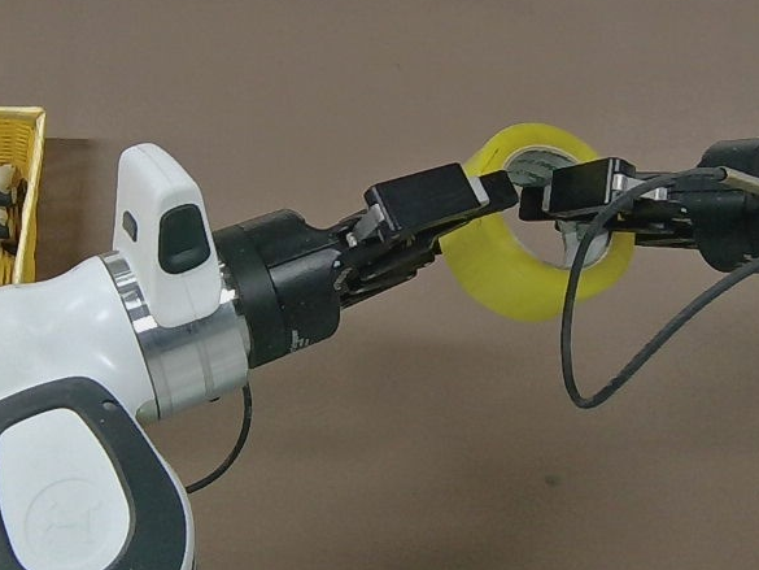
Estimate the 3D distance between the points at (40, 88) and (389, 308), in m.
0.414
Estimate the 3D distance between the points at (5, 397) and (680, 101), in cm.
71.6
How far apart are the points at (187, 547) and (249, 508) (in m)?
0.480
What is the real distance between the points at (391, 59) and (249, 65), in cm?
14.3
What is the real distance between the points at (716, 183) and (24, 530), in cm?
37.2
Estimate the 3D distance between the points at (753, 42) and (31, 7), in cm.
73.6
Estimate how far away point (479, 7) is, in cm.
91.9
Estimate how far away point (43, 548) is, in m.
0.348
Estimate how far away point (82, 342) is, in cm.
40.7
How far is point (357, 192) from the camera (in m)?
0.886
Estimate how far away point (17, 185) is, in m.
0.854
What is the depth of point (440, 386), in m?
0.861
